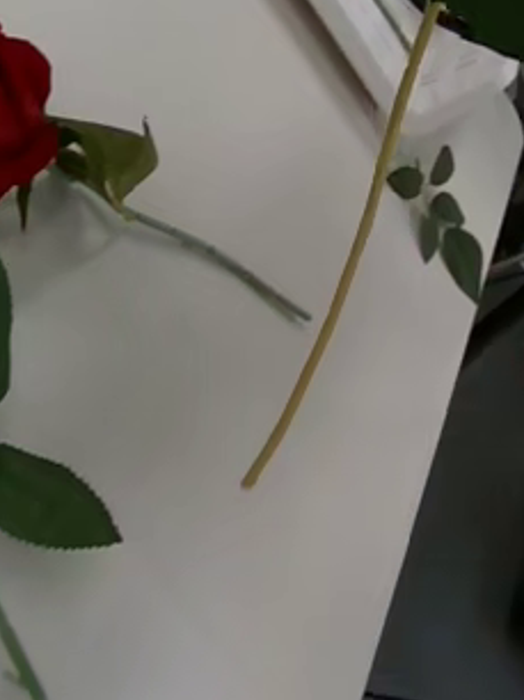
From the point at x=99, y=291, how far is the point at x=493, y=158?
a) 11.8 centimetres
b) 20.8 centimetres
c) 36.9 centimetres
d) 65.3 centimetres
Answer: d)
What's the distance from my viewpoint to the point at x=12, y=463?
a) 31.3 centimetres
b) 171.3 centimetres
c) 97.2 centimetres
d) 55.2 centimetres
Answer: a)
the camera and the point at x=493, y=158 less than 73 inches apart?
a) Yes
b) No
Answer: a)
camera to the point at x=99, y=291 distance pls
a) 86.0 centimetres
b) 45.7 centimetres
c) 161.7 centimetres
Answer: b)
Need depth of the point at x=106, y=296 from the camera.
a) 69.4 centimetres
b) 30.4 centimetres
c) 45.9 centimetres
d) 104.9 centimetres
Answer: c)
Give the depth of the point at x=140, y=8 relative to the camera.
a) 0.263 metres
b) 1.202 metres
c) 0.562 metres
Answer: c)
